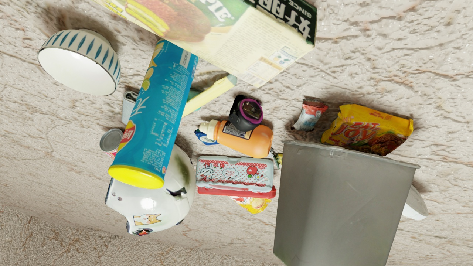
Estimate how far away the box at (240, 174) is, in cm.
86.9
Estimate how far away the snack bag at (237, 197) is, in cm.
98.2
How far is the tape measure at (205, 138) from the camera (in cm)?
73.4
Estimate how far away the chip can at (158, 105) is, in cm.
47.6
